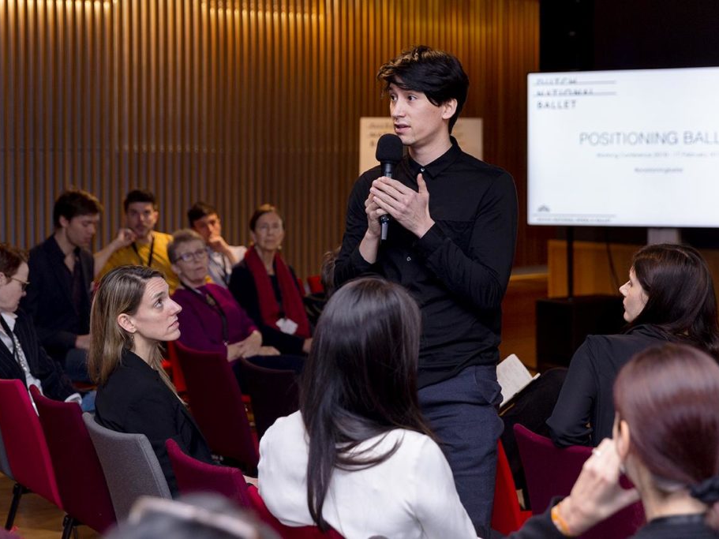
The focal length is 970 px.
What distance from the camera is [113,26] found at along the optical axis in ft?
28.8

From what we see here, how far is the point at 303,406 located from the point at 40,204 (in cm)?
713

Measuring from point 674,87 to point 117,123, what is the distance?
4960mm

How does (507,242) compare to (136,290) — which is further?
(136,290)

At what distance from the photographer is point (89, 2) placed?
8.68m

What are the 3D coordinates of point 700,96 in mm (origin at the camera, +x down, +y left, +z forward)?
(-1129, -2226, 6329)

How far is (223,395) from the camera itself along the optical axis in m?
4.42

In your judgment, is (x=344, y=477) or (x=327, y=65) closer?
(x=344, y=477)

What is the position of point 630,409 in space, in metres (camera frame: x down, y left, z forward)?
(0.20, -0.39, 1.39)

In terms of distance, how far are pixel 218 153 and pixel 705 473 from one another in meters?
8.37

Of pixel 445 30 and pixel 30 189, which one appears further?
pixel 445 30

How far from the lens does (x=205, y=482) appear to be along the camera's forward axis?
2.27 metres

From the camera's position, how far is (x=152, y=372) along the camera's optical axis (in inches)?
125

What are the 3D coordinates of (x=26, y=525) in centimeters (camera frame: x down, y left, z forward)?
(123, 160, 469)

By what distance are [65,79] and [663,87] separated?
5.11m

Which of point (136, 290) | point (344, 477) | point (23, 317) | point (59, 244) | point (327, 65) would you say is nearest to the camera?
point (344, 477)

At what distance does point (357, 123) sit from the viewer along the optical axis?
33.1 ft

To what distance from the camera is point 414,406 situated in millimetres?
2042

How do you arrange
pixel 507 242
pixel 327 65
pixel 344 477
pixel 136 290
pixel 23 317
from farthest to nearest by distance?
pixel 327 65 > pixel 23 317 > pixel 136 290 > pixel 507 242 > pixel 344 477

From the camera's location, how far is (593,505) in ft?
4.96

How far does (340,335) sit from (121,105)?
7.44 meters

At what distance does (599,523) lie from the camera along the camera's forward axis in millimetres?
2458

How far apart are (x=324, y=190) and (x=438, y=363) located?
24.8 feet
